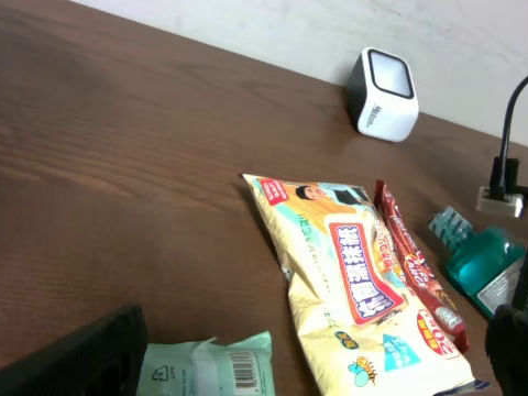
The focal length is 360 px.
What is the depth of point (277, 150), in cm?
40.5
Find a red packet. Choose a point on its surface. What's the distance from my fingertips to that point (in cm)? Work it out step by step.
Where the fingertips would meet: at (311, 324), depth ~ 9.5 cm
Red packet: at (424, 282), depth ~ 30.2 cm
Forward = object depth - fingertip depth = 30.2 - 9.5 = 20.7 cm
Right of the fingertips ~ 9.3 cm
Down from the fingertips ~ 3.7 cm
Straight-line distance = sqrt(forward**2 + right**2 + down**2) = sqrt(20.7**2 + 9.3**2 + 3.7**2) = 23.0 cm
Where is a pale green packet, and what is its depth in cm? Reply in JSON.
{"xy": [188, 369], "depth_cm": 18.9}
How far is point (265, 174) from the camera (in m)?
0.367
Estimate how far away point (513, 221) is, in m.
0.501
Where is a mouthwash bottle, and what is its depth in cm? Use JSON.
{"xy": [484, 264], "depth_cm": 33.1}
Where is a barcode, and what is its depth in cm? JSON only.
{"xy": [244, 369], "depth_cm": 20.2}
